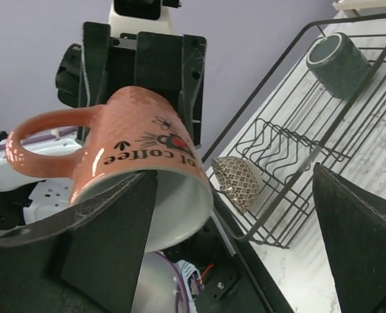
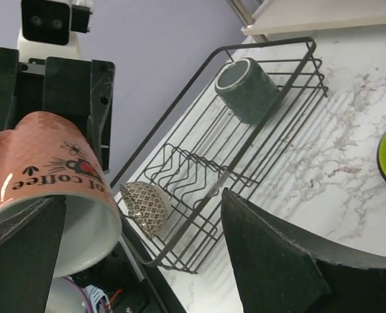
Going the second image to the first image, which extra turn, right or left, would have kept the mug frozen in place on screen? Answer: Right
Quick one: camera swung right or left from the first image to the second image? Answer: Right
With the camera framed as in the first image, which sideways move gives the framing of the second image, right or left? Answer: Right
